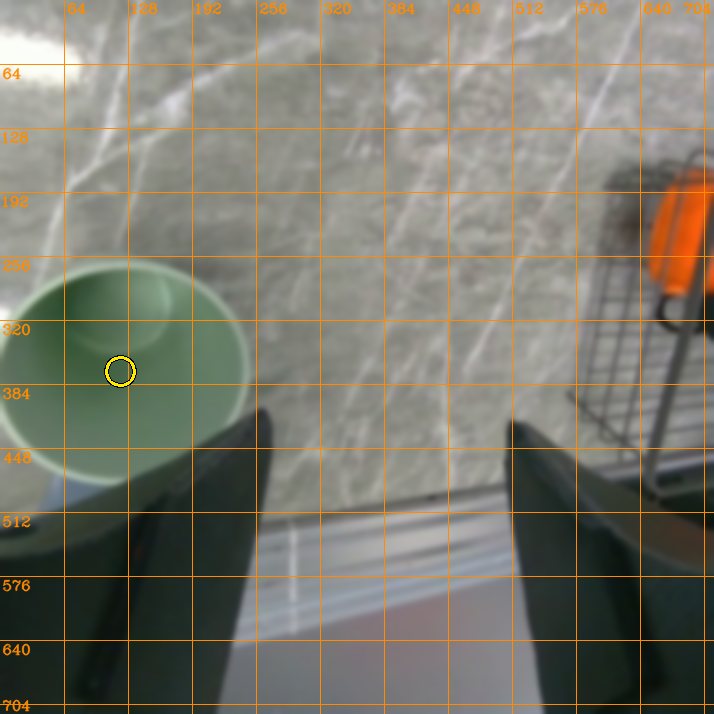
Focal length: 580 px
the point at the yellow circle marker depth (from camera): 309 millimetres.
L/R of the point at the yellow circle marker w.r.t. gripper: Left.
